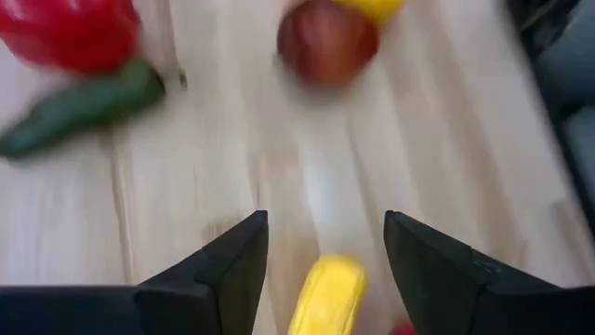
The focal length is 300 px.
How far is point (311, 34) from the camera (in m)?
0.212
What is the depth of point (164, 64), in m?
0.254
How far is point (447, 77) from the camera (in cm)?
27.8
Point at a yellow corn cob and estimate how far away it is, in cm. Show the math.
Pixel: (327, 297)
Opposite edges: (301, 290), (358, 308)
Apparent size = √((358 − 301)² + (308 − 290)²) = 60 px
True size ≈ 3.9 cm
Depth = focal length × true size / apparent size = 300 × 3.9 / 60 = 19.5 cm
